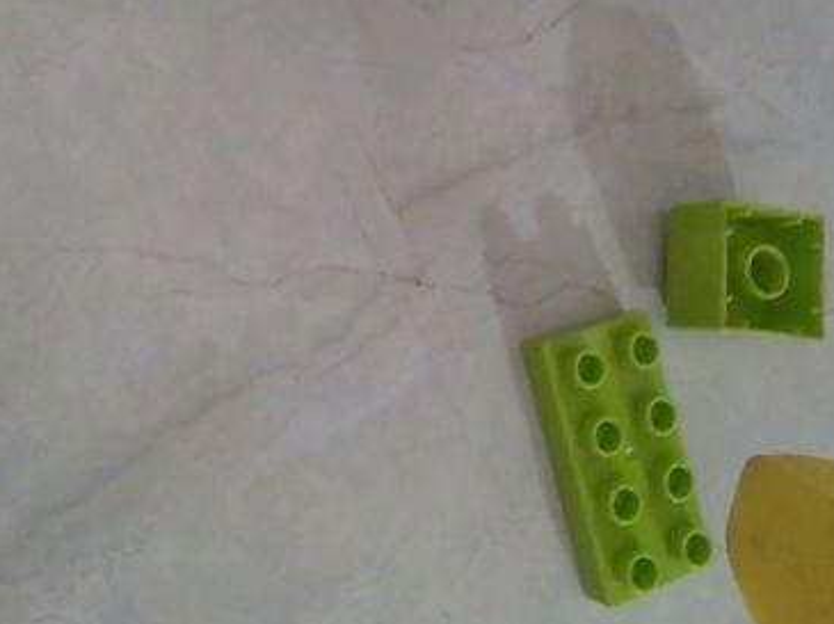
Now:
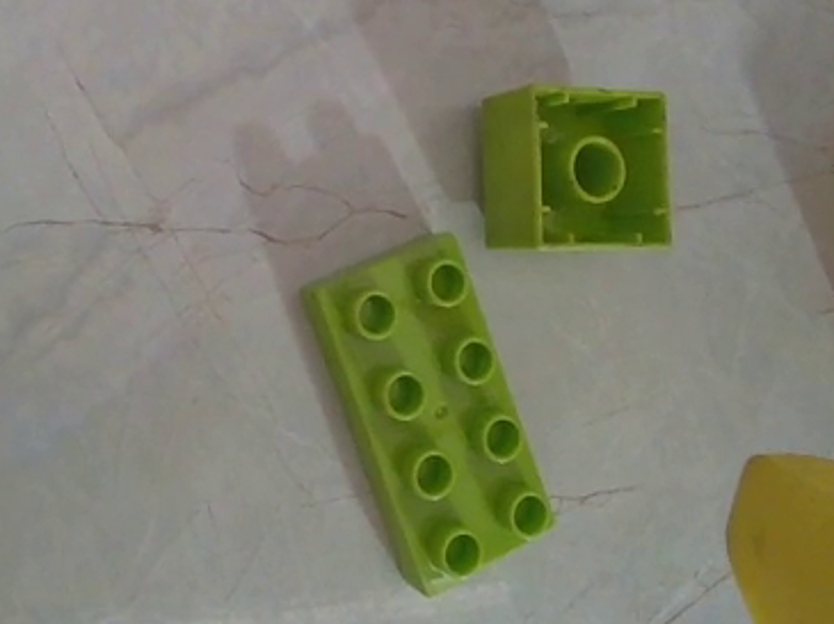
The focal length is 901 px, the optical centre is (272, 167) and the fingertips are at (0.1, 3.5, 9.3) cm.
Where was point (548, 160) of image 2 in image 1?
[732, 260]
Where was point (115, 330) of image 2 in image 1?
[382, 359]
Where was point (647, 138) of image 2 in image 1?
[808, 251]
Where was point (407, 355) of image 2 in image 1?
[608, 405]
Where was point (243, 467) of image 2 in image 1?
[469, 482]
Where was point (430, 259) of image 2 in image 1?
[630, 329]
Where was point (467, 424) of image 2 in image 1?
[650, 467]
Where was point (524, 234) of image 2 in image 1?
[710, 317]
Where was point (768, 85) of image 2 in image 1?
out of view
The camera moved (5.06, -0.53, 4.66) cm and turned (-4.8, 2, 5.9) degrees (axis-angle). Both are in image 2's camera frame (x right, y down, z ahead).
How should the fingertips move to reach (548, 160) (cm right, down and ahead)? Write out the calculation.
In image 1: (732, 260)
Lens distortion: small
With the camera's turn undone = (732, 260) rotated by (4.8, -2, -5.9) degrees = (695, 138)
Disparity in x = 695 − 548 = 147 px
Pixels from centre = 695 − 272 = 423 px
Depth = (focal length × move right − pixels from centre × move ahead) / disparity = (901 × 5.06 − 423 × 4.66) / 147 = (4559.06 − 1971.18) / 147 = 2587.88 / 147 = 17.6 cm
Right of the camera = (x − centre x) × depth / focal length = (548 − 272) × 17.6 / 901 = 5.4 cm
Down from the camera = (y − centre y) × depth / focal length = (160 − 167) × 17.6 / 901 = -0.1 cm
Offset = (right, down, depth) − fingertips = (5.4, -0.1, 17.6) − (0.1, 3.5, 9.3) = (5.3, -3.6, 8.3) cm
Is that point where the fingertips would close? no
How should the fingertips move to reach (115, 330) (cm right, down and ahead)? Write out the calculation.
In image 1: (382, 359)
Lens distortion: small
With the camera's turn undone = (382, 359) rotated by (4.8, -2, -5.9) degrees = (364, 270)
Disparity in x = 364 − 115 = 249 px
Pixels from centre = 364 − 272 = 92 px
Depth = (focal length × move right − pixels from centre × move ahead) / disparity = (901 × 5.06 − 92 × 4.66) / 249 = (4559.06 − 428.72) / 249 = 4130.34 / 249 = 16.6 cm
Right of the camera = (x − centre x) × depth / focal length = (115 − 272) × 16.6 / 901 = -2.9 cm
Down from the camera = (y − centre y) × depth / focal length = (330 − 167) × 16.6 / 901 = 3.0 cm
Offset = (right, down, depth) − fingertips = (-2.9, 3.0, 16.6) − (0.1, 3.5, 9.3) = (-3.0, -0.5, 7.3) cm
Is that point where the fingertips would close? no
